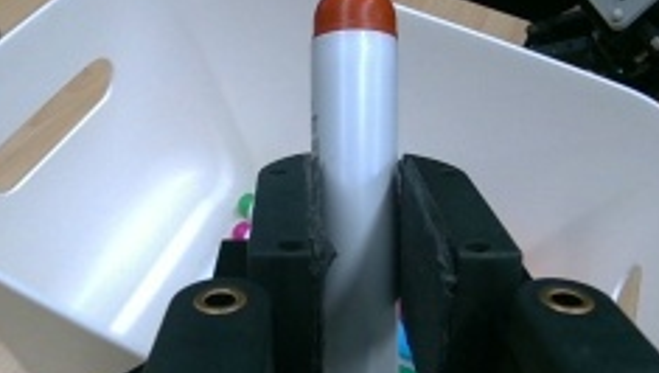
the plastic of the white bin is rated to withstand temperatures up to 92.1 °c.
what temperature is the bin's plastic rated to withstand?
it's rated to withstand up to 92.1 °c.
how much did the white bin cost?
can't tell from the photo
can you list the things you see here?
a white marker-like stick with a reddish-orange end, black gripper jaws, a white bin with slotted handles, a few small colorful items in the bin, and a wooden surface.
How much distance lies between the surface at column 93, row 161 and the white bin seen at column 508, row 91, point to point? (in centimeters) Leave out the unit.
20
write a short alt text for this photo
black gripper jaws hold a white marker-like stick with a reddish end over a white bin.
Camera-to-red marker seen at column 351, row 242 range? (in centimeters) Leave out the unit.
11
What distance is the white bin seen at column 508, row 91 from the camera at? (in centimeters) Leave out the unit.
27
